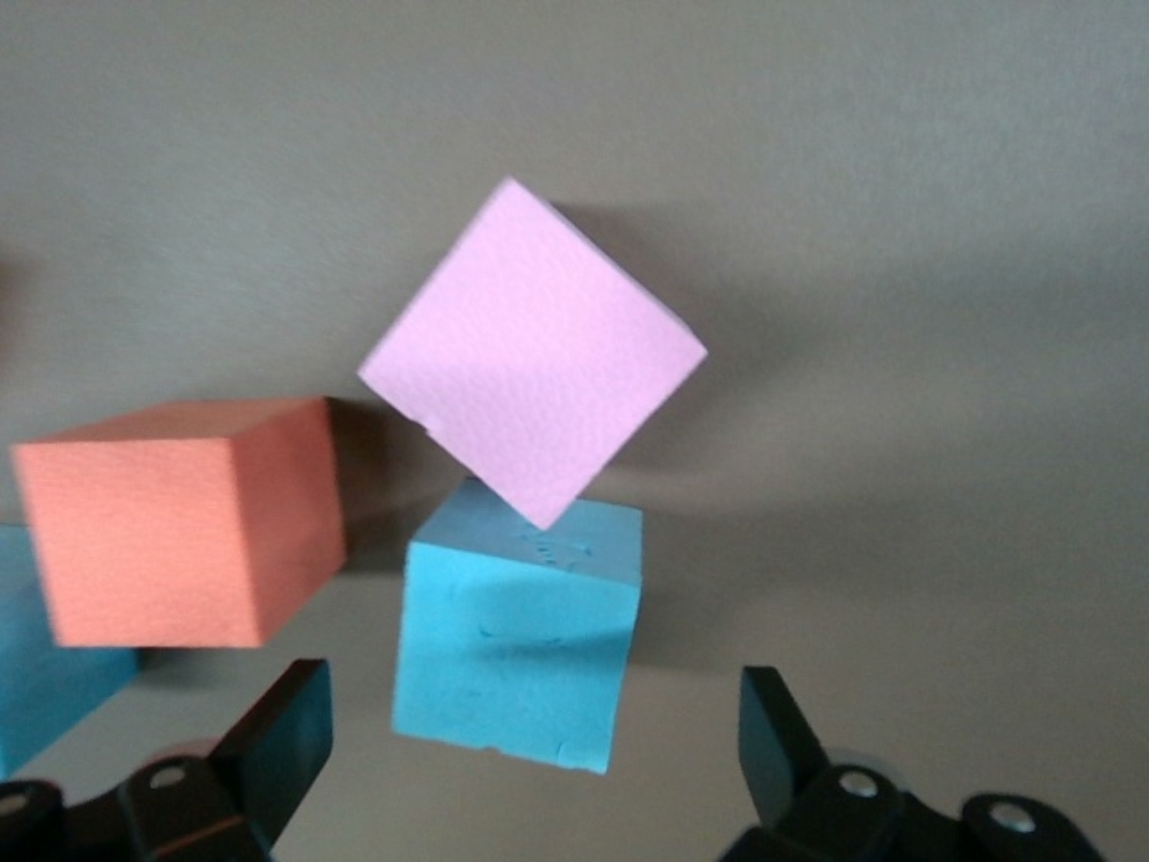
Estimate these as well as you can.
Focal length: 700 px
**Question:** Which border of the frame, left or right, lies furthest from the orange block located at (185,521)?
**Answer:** right

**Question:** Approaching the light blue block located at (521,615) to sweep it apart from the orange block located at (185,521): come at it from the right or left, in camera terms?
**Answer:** left

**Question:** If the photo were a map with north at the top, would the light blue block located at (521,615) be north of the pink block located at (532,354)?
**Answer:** no

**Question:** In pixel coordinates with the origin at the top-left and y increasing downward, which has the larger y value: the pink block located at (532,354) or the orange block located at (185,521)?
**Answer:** the orange block

